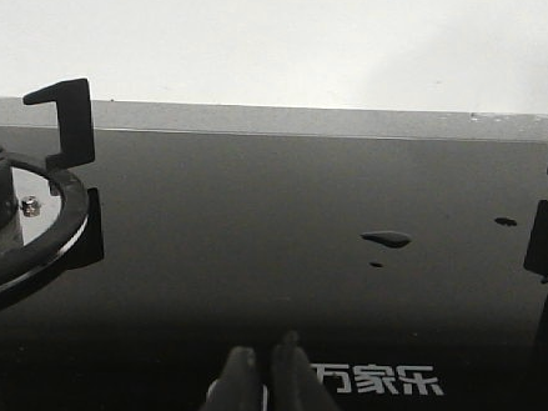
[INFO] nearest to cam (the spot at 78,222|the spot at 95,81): the spot at 78,222
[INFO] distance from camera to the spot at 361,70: 54.0 cm
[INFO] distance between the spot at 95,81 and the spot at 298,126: 18.1 cm
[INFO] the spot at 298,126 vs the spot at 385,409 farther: the spot at 298,126
